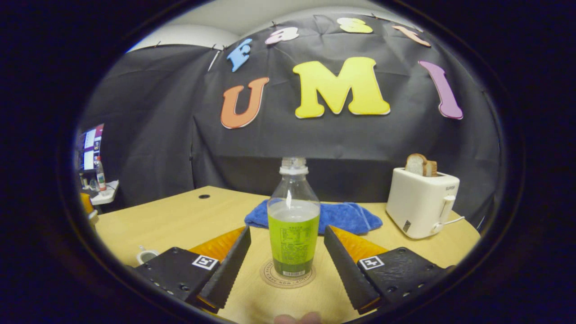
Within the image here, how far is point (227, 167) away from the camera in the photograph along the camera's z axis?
700mm

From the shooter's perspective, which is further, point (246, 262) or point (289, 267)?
point (246, 262)

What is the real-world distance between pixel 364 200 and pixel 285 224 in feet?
1.38

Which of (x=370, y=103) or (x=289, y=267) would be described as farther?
(x=370, y=103)

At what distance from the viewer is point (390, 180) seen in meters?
0.40

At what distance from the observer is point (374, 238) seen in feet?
0.85

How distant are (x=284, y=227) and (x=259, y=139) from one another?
0.51 meters

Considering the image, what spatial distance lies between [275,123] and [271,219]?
489 millimetres

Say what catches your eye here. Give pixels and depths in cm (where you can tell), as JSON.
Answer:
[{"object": "coaster", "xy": [288, 283]}, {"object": "bottle", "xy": [294, 225], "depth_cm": 13.6}, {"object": "blue towel", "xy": [346, 215], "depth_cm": 36.3}]

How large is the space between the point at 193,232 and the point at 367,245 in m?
0.40

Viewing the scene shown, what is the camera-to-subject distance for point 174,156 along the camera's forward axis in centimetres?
74.9

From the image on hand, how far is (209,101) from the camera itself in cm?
80.6

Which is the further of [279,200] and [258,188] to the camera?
[258,188]

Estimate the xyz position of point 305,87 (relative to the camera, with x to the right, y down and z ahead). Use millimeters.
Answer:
(64, -353, 492)

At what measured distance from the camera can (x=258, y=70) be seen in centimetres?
60.8

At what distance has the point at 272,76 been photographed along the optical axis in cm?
56.5

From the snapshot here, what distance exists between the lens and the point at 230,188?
720 millimetres

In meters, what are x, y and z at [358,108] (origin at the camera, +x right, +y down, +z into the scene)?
(0.235, -0.222, 0.413)
